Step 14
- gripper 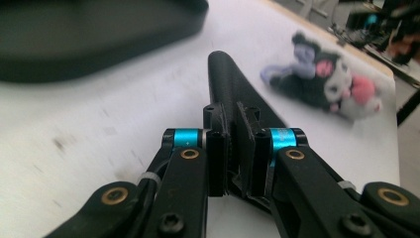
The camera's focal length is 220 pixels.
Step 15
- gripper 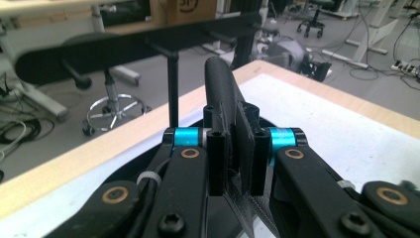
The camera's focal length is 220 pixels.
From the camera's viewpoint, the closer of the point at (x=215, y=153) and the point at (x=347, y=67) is the point at (x=215, y=153).
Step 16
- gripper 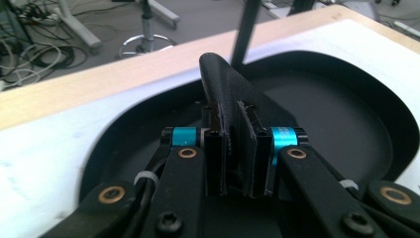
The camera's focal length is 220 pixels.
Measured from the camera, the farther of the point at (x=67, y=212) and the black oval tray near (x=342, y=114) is the black oval tray near (x=342, y=114).
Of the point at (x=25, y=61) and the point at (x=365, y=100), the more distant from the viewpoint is the point at (x=25, y=61).
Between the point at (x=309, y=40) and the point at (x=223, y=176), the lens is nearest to the point at (x=223, y=176).
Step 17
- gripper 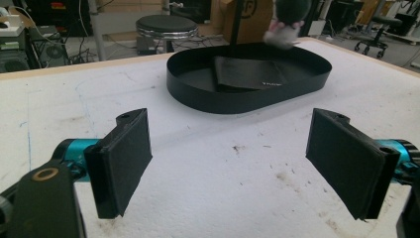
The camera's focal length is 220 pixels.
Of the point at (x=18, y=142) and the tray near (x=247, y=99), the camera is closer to the point at (x=18, y=142).
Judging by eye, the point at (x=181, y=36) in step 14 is 0.278 m from the camera.
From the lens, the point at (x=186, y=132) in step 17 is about 0.235 m away.
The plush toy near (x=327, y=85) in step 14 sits 0.253 m from the camera.
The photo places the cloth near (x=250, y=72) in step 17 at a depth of 0.339 m.
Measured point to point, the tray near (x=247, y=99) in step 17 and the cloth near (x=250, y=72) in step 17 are 0.088 m apart.
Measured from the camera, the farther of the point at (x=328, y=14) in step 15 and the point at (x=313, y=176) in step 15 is the point at (x=328, y=14) in step 15.
